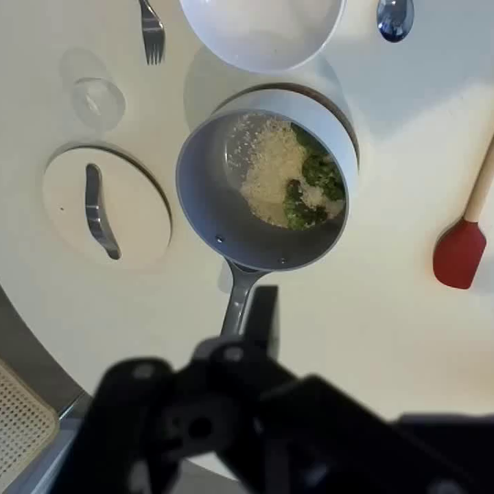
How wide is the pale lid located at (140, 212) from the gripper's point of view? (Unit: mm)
201 millimeters

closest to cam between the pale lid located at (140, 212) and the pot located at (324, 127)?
The pot

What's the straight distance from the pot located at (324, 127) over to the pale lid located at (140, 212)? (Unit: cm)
34 centimeters

